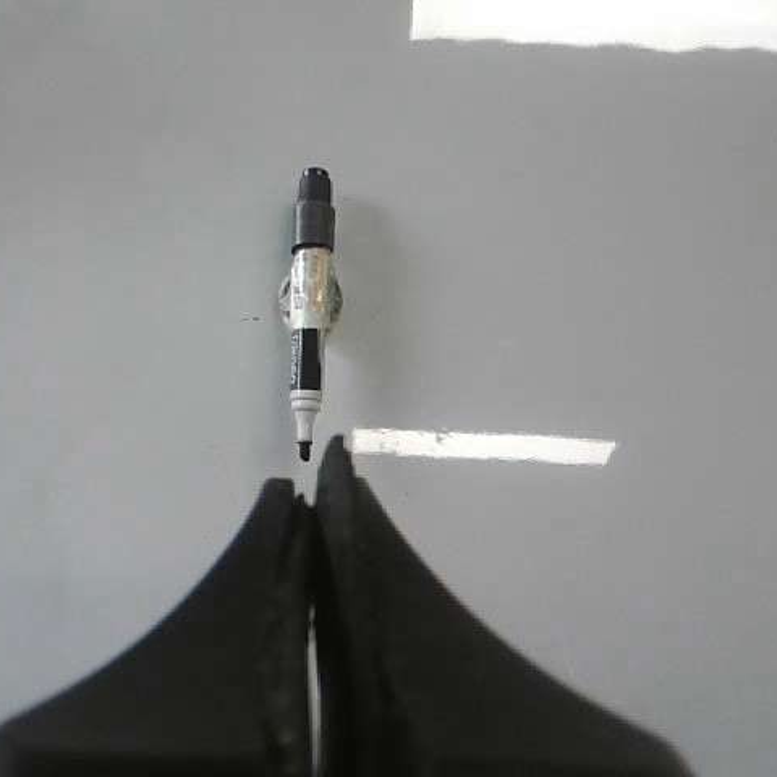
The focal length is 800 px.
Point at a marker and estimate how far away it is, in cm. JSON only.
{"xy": [311, 298], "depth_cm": 35.1}
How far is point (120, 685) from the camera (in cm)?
6.2
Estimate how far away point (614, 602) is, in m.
0.360
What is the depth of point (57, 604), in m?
0.353
